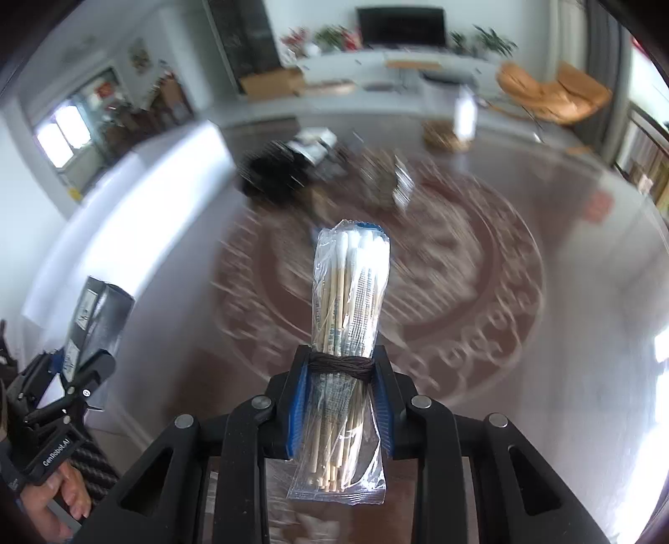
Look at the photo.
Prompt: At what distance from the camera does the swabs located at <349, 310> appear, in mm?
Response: 106 millimetres.

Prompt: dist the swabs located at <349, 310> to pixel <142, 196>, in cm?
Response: 34.3 centimetres.

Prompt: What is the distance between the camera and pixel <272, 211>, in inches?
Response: 12.0 inches.

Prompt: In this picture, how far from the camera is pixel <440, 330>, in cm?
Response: 19.2 centimetres.

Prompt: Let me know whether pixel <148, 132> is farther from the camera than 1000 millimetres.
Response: Yes.

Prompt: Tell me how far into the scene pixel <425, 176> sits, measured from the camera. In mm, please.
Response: 297 millimetres.

